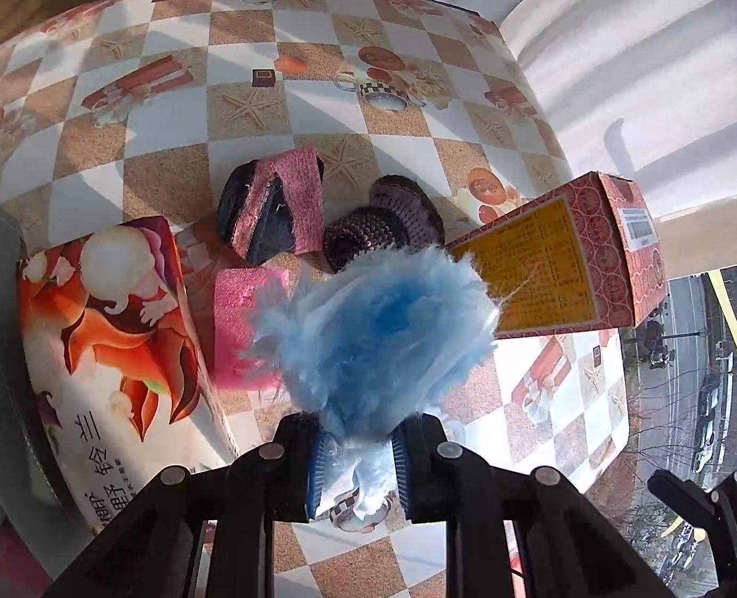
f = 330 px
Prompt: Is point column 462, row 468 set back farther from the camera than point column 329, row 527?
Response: No.

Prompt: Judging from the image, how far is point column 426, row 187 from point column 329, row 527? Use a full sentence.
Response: Taking depth into account, point column 426, row 187 and point column 329, row 527 are 27.4 cm apart.

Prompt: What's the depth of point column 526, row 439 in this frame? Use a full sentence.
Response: Measured from the camera, point column 526, row 439 is 26.4 cm away.

